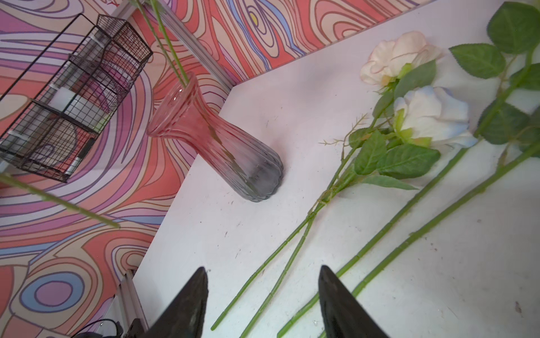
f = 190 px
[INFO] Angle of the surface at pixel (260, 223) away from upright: 90 degrees
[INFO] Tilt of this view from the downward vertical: 49 degrees
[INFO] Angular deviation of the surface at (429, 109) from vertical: 57 degrees
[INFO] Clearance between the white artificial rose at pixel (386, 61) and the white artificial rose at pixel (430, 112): 61 millimetres
